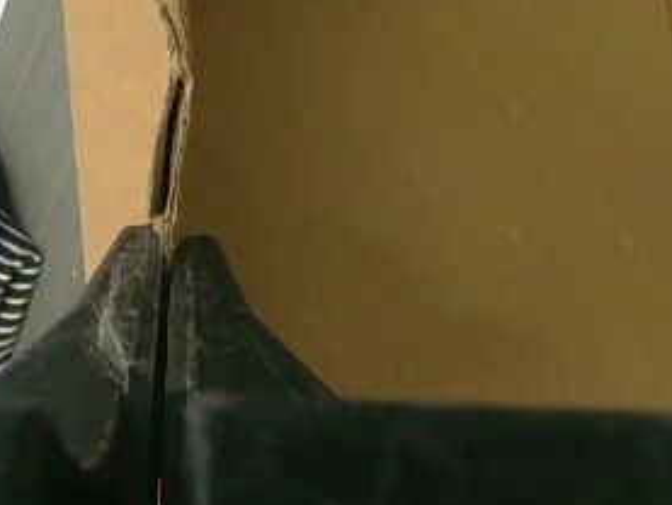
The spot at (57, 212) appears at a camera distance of 0.52 meters.
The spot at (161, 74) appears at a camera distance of 0.13 meters.
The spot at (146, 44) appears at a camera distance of 0.14 meters.
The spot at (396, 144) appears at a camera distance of 0.22 meters.
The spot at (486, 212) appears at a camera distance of 0.23 meters.
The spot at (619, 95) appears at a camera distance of 0.25 meters.
